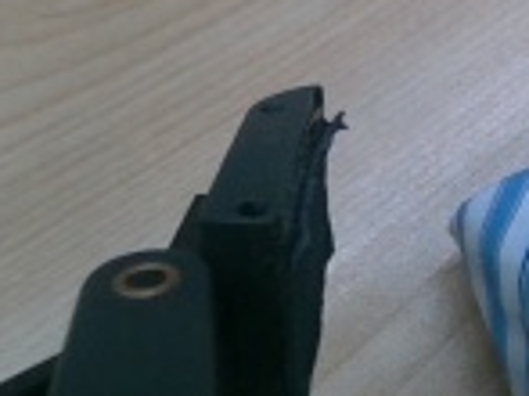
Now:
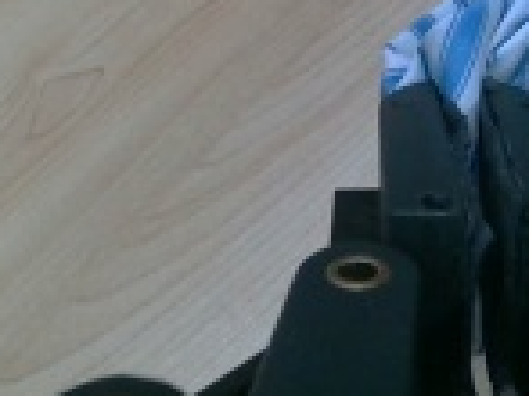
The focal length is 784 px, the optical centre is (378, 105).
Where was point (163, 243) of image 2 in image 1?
[56, 47]
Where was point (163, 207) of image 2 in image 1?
[66, 4]
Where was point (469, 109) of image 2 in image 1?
moved
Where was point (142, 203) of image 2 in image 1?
out of view
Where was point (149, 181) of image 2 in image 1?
out of view
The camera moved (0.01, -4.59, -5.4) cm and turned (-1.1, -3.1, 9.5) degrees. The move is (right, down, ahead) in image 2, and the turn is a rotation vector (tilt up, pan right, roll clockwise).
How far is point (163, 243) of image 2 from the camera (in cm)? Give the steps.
Match in image 1: (56, 47)
Lens distortion: small
Corrected for the turn = (56, 47) rotated by (1.1, 3.1, -9.5) degrees = (98, 83)
Parallax in y = 83 − 243 = -160 px
Pixels from centre = 83 − 105 = -22 px
Depth = (focal length × move down − pixels from centre × move ahead) ÷ parallax = (784 × (-4.59) − (-22) × (-5.4)) ÷ (-160) = (-3598.56 − 118.8) ÷ (-160) = -3717.36 ÷ (-160) = 23.2 cm
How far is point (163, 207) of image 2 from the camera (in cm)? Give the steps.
Match in image 1: (66, 4)
Lens distortion: small
Corrected for the turn = (66, 4) rotated by (1.1, 3.1, -9.5) degrees = (100, 39)
Parallax in y = 39 − 207 = -168 px
Pixels from centre = 39 − 105 = -66 px
Depth = (focal length × move down − pixels from centre × move ahead) ÷ parallax = (784 × (-4.59) − (-66) × (-5.4)) ÷ (-168) = (-3598.56 − 356.4) ÷ (-168) = -3954.96 ÷ (-168) = 23.5 cm
